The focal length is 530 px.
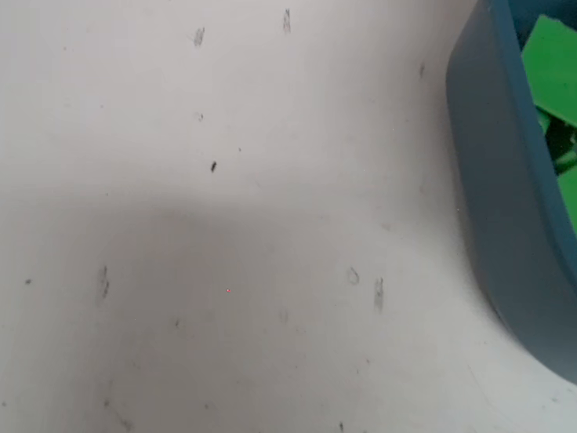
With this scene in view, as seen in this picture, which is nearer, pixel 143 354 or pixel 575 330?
pixel 575 330

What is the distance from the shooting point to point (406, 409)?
186mm

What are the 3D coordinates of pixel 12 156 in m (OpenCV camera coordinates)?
(-0.108, -0.022, 0.195)

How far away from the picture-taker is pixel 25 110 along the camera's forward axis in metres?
0.20

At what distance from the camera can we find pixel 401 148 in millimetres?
215

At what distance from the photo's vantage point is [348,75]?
0.734 feet

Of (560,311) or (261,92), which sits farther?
(261,92)

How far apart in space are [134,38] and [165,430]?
146 mm

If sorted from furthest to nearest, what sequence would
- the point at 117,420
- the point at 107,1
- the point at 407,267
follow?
the point at 107,1 → the point at 407,267 → the point at 117,420

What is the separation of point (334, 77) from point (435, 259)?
0.261ft

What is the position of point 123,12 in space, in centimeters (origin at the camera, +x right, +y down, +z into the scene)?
(-7.4, -8.5, 22.2)

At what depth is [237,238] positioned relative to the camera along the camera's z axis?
7.71 inches

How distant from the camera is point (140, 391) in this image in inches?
6.92

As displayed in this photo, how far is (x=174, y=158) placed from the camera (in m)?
0.20

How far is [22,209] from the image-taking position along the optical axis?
18.9 cm

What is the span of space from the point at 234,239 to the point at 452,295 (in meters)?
0.08

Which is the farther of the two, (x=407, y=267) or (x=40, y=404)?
(x=407, y=267)

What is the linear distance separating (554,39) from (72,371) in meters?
0.20

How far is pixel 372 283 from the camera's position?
0.648 ft

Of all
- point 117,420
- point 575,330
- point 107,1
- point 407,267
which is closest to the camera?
point 575,330

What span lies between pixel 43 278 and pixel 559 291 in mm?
161

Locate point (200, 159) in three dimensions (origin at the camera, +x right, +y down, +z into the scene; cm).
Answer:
(-3.5, -2.1, 20.4)

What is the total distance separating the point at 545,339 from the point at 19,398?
0.536 feet
